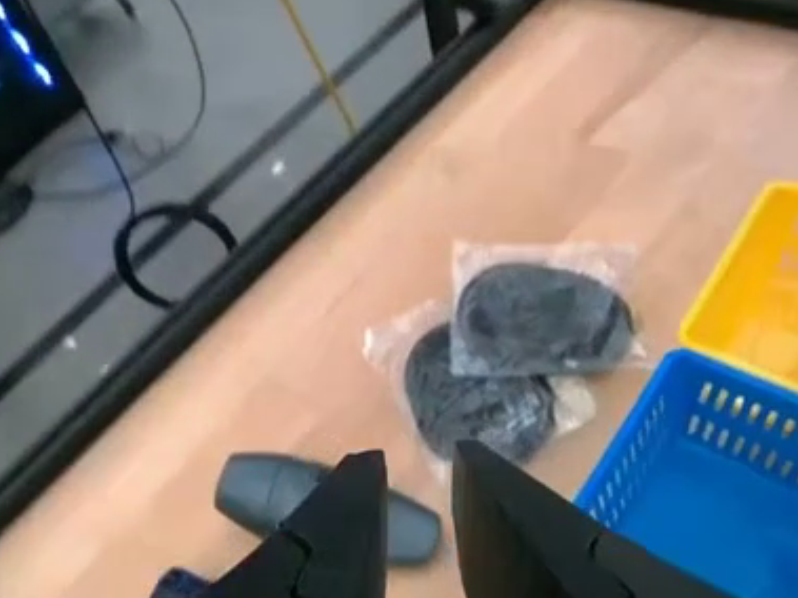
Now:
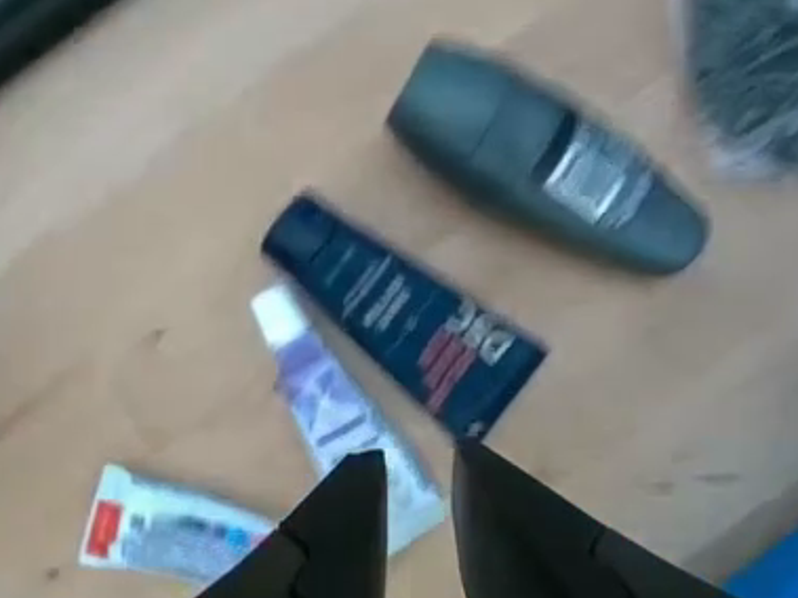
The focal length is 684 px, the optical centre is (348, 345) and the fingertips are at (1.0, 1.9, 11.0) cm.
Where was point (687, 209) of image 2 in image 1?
[426, 514]
